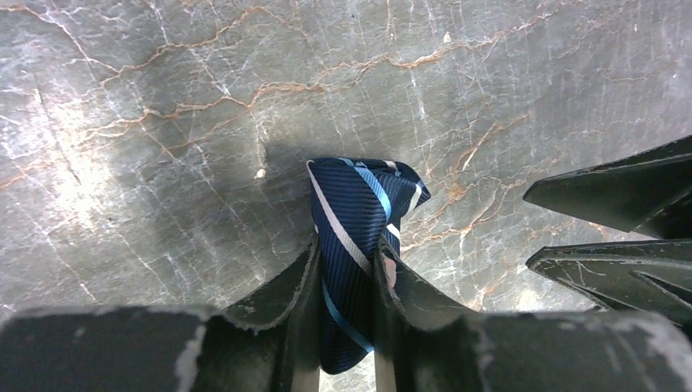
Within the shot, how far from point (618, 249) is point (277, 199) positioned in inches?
5.36

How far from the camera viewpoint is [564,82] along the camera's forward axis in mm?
213

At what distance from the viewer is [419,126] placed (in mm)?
168

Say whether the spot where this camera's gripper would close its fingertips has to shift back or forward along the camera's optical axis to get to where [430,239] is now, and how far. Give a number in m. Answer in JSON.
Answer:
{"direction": "forward", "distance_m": 0.041}

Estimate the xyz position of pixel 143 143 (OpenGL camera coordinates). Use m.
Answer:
(-0.069, 0.018, -0.116)

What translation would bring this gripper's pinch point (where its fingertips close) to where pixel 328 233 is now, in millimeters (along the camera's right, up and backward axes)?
(-5, 7, 37)

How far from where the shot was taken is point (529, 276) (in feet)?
0.808

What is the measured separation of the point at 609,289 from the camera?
0.147m

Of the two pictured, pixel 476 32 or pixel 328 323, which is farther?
pixel 476 32

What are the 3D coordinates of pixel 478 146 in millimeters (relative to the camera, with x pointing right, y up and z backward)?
(69, 27, -191)

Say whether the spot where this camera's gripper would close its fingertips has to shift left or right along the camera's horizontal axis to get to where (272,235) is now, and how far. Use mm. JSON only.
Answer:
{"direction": "left", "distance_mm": 30}

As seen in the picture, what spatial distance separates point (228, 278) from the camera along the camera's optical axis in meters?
0.141

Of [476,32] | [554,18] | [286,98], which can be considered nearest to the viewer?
[286,98]

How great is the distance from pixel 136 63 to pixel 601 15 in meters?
0.254

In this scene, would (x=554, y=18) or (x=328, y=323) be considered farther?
(x=554, y=18)

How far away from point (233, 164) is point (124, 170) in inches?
1.37

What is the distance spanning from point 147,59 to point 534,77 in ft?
0.632

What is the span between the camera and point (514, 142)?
204mm

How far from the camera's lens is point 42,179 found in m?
0.105

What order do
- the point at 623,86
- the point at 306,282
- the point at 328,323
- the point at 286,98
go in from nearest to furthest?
the point at 306,282, the point at 328,323, the point at 286,98, the point at 623,86

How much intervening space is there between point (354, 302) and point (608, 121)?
0.242m

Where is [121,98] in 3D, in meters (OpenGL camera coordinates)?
(-0.072, 0.031, -0.110)

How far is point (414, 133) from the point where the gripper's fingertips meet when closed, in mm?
61

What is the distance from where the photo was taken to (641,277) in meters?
0.135

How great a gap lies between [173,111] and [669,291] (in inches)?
7.60

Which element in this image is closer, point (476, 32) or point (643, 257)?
point (643, 257)

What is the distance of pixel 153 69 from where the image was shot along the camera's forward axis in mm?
112
